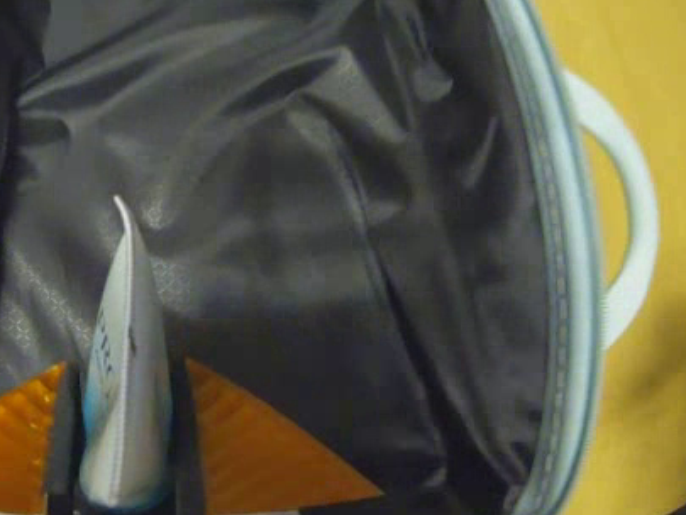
1. How far from the camera would you say the spot at 9,463 is?
approx. 0.085 m
2. The spot at 569,136 or the spot at 26,488, which one's closer?
the spot at 26,488
3. Determine whether the spot at 585,119 is positioned farther from the camera than the spot at 19,509. True or false?
true
4. How far into the scene is the spot at 420,293, counting from the camera?
approx. 0.205 m
5. How far is the spot at 33,73 from where the picture was taken?
approx. 0.174 m
6. Distance of the spot at 9,463 relative to the spot at 26,488?
approx. 0.011 m
